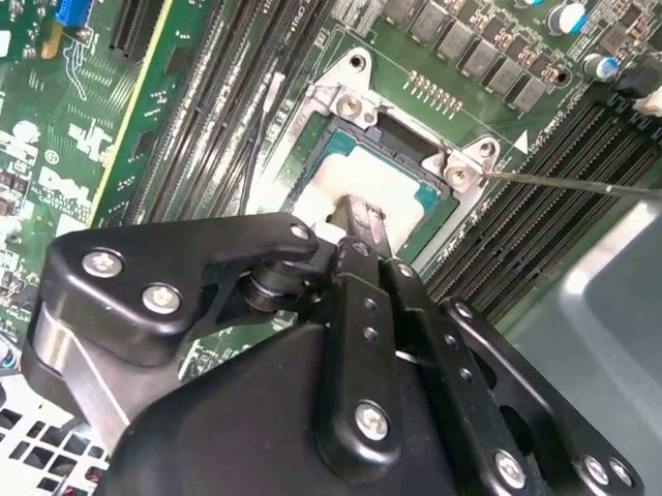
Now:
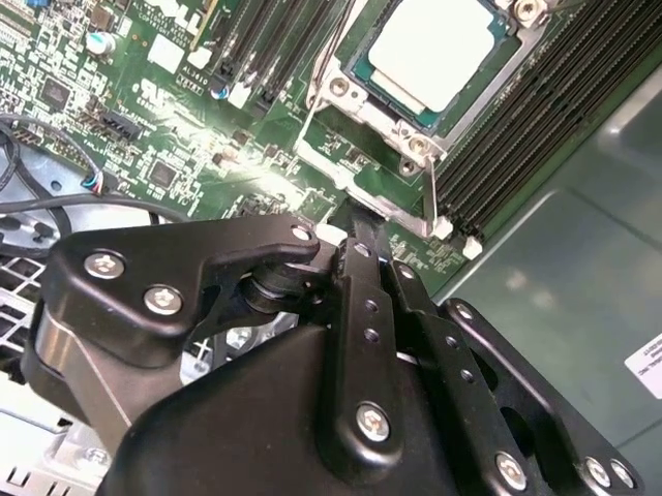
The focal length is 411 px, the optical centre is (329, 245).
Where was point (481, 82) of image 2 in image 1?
[419, 242]
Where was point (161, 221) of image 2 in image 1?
hidden
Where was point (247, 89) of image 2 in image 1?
hidden
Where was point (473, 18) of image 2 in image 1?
[398, 188]
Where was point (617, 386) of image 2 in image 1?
out of view
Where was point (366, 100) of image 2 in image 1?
hidden
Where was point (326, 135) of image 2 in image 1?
hidden
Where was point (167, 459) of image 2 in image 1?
on the gripper
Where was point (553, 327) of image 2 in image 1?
out of view
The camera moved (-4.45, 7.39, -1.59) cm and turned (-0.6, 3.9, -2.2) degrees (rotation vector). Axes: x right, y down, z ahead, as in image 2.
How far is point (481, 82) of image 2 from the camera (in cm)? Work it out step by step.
Match in image 1: (419, 242)
Lens distortion: small
With the camera's turn undone = (419, 242) rotated by (0.6, -3.9, 2.2) degrees = (390, 241)
Shift in y = 241 - 82 = 159 px
Pixels from centre = 241 - 245 = -4 px
Depth = (focal length × move down - pixels from centre × move ahead) / shift = (411 × 7.39 - (-4) × (-1.59)) / 159 = (3037.29 - 6.36) / 159 = 3030.93 / 159 = 19.1 cm
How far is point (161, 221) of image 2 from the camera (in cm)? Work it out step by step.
Match in image 1: hidden, so can't triangulate
Estimated depth ≈ 23.2 cm
